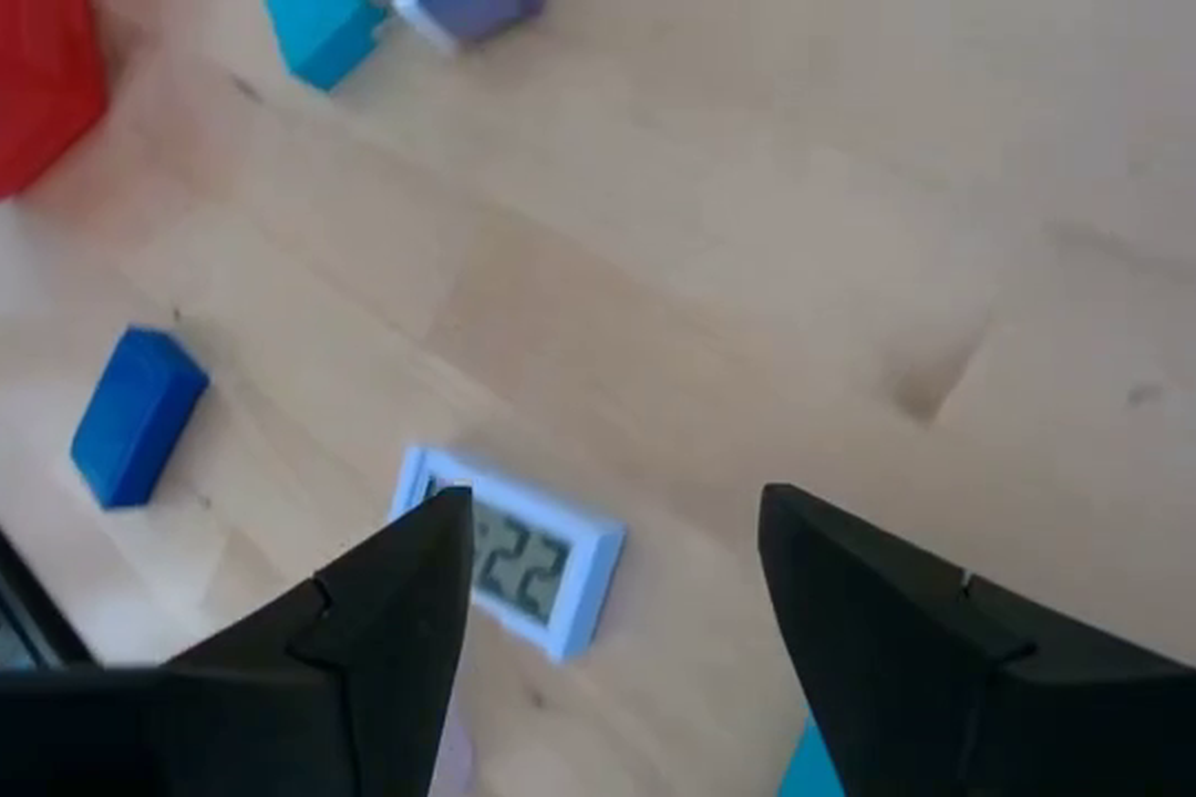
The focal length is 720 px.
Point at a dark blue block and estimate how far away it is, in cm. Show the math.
Location: (153, 379)
Endpoints: (95, 493), (174, 341)
Size in pixels = √((174 − 95)² + (493 − 341)²) = 171 px
Real size ≈ 6.4 cm
Depth = focal length × real size / size in pixels = 720 × 6.4 / 171 = 26.9 cm
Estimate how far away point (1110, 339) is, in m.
0.139
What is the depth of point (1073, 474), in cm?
14.0
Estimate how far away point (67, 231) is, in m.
0.322
